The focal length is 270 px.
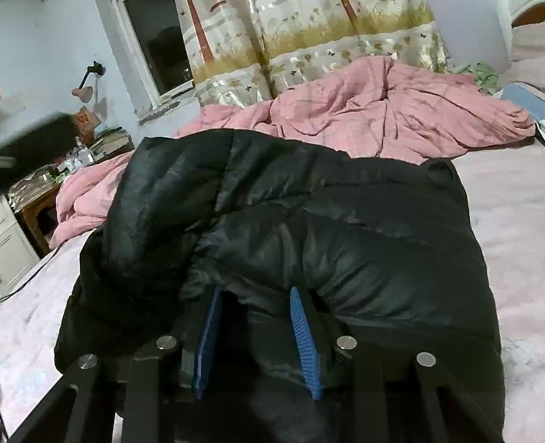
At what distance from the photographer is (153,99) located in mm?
1597

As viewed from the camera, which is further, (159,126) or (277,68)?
(159,126)

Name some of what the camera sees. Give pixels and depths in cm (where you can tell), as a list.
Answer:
- pale pink bed sheet [538,277]
- black puffer jacket [319,233]: 12.7 cm

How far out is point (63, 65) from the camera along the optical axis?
1374 mm

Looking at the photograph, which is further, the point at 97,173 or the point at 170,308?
the point at 97,173

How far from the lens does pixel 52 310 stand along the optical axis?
40.7 centimetres

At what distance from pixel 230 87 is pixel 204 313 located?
1228 mm

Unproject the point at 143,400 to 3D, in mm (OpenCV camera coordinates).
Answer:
(-29, 42, 47)

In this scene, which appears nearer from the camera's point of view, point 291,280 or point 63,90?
point 291,280

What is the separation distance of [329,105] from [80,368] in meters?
0.738

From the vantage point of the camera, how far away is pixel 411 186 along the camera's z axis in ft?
0.488

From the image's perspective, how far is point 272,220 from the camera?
133mm

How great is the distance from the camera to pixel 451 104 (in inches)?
16.42

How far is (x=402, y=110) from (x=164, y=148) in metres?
0.535

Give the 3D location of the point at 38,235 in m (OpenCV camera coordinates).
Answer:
(-1.266, 0.077, 1.044)

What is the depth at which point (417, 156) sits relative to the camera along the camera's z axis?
439 mm

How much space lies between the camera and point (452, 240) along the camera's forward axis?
120mm

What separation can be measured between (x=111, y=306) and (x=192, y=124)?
965mm
